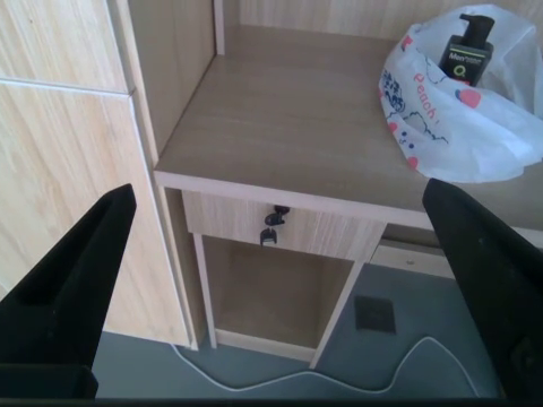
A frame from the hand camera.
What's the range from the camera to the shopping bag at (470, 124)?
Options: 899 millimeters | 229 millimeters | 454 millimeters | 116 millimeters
454 millimeters
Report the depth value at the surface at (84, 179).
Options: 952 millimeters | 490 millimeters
490 millimeters
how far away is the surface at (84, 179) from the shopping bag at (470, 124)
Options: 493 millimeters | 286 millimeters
493 millimeters
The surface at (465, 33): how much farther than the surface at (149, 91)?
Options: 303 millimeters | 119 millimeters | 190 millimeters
119 millimeters
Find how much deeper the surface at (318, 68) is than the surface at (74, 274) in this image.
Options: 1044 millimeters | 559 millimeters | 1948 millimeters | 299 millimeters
559 millimeters
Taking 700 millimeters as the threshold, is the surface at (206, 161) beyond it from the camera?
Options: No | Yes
No
